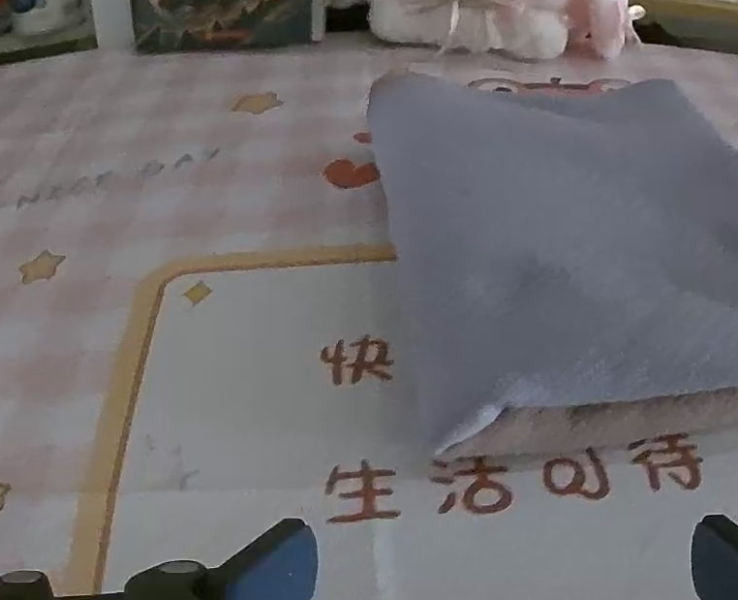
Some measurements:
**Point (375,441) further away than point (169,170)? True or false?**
false

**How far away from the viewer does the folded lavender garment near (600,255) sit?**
about 9.5in

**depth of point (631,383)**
about 8.4in

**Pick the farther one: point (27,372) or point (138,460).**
point (27,372)

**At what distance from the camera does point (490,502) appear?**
about 9.0in

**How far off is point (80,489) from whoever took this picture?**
about 9.4in

